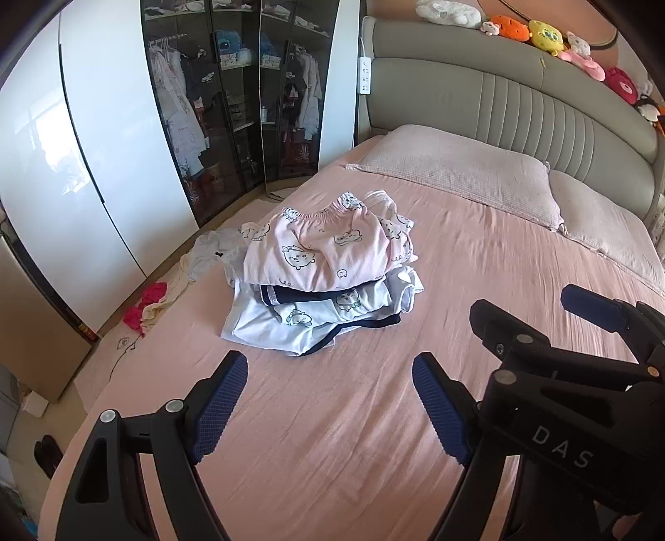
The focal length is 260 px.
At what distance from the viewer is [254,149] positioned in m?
1.443

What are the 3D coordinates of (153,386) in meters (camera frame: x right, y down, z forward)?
(-0.271, 0.157, 0.306)

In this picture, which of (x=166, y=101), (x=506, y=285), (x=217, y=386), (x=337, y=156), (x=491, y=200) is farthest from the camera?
(x=337, y=156)

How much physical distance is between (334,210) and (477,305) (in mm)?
284

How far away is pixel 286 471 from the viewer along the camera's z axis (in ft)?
0.784

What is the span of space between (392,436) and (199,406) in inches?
10.42

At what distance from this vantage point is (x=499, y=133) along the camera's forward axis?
70.2 cm

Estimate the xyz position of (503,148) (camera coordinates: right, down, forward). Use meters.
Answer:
(0.692, -0.538, 0.731)

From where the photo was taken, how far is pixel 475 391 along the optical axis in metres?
0.288

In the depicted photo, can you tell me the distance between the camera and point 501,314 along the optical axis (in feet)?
0.309

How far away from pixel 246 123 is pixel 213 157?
0.320 metres

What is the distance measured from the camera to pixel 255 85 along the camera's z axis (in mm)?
1156

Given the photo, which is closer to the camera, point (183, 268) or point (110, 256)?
point (110, 256)

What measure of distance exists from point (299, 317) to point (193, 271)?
3.168 feet

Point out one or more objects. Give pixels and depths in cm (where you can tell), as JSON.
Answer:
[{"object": "wardrobe", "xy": [233, 104], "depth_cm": 114.6}, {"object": "pink sheet", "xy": [457, 291], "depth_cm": 40.0}, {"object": "grey headboard", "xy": [540, 96]}]

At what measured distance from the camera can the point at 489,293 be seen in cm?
39.3

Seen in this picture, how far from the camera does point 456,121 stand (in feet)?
2.528

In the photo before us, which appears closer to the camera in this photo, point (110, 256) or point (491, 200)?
point (491, 200)
